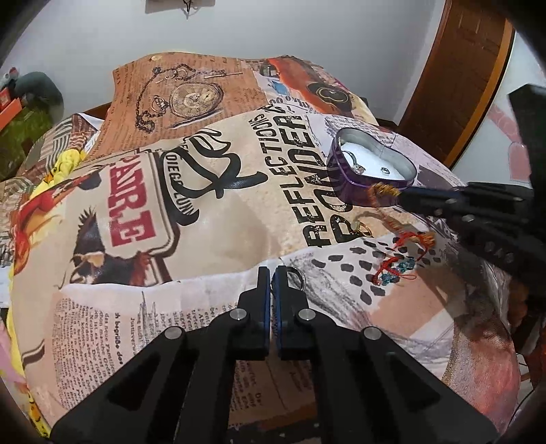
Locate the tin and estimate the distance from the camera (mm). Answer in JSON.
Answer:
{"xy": [345, 180], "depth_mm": 172}

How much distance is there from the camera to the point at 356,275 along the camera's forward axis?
12.6cm

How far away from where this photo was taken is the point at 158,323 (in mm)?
95

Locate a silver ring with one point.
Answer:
(295, 275)

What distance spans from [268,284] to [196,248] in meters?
0.066

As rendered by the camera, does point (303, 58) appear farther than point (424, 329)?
Yes

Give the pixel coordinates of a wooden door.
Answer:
(470,68)

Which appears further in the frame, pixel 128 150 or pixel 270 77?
pixel 270 77

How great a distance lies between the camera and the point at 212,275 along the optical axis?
0.125 meters

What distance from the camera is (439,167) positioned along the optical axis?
26.4 centimetres

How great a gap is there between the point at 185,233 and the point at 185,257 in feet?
0.071

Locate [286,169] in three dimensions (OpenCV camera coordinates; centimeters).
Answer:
(1.1, -4.6, 18.8)

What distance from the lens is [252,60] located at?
62.4 centimetres

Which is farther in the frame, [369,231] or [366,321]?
[369,231]

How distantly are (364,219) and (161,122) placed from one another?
0.415 meters

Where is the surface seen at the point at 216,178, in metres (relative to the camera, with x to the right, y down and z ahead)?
(-0.050, -0.036, 0.177)

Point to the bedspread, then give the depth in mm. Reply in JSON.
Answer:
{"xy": [204, 212], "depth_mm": 155}

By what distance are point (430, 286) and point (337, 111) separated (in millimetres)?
570

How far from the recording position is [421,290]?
0.117m

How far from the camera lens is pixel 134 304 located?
9.8cm

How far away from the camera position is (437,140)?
4.443ft
